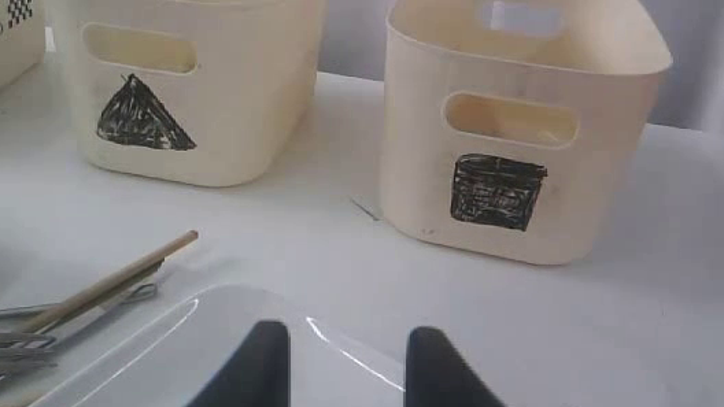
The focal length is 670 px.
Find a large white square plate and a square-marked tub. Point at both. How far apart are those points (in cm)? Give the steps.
Large white square plate: pixel (147, 367), depth ≈ 33.4 cm
Square-marked tub: pixel (516, 67), depth ≈ 34.9 cm
Difference across the image ≈ 23.9 cm
Depth difference = 34.9 - 33.4 = 1.5 cm
Total distance = sqrt(difference across the image^2 + depth difference^2) = sqrt(23.9^2 + 1.5^2) = 23.9 cm
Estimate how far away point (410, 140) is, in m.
0.40
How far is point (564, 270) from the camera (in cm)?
42.8
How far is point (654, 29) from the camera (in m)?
0.42
